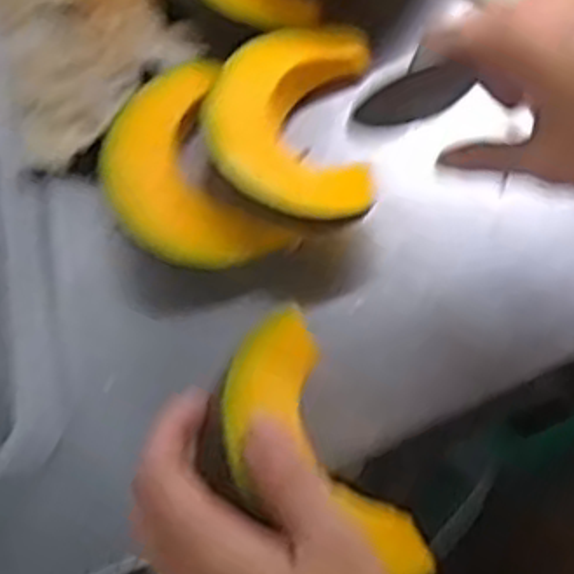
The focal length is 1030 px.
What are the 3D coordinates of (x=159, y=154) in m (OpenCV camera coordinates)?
(-0.063, -0.067, 0.523)

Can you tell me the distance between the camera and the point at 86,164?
21.90 inches

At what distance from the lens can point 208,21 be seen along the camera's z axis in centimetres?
56.1

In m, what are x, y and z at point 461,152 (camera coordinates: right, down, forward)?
(0.074, -0.057, 0.429)

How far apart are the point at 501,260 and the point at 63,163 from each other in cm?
23.2

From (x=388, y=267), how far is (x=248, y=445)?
14.5 centimetres

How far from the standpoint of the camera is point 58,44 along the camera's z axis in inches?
22.60

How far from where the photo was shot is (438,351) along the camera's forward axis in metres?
0.487

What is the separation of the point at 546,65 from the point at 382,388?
177mm

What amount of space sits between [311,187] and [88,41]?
0.565 ft

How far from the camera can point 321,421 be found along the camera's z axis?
18.56 inches

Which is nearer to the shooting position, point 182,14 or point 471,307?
point 471,307

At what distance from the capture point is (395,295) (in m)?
0.496

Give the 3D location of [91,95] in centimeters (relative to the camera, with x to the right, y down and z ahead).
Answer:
(-10.4, -10.4, 56.2)

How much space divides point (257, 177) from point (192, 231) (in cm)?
4.5

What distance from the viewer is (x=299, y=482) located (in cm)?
37.5

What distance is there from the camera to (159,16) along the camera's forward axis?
0.570 metres

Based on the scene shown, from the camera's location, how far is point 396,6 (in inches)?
22.06

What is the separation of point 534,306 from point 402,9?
189 mm
